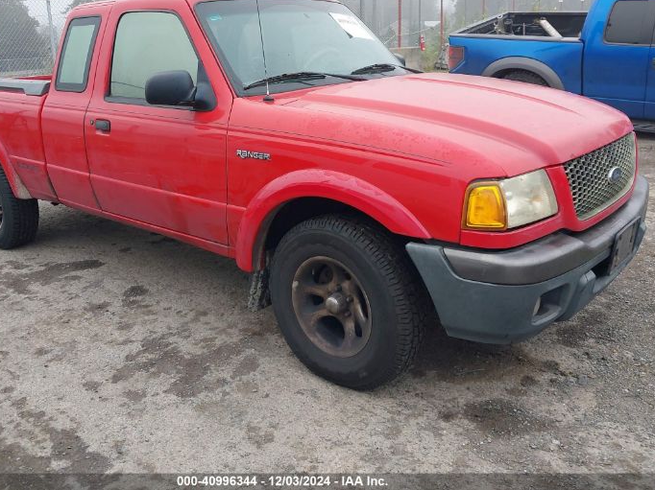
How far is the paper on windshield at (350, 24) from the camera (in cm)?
413.3
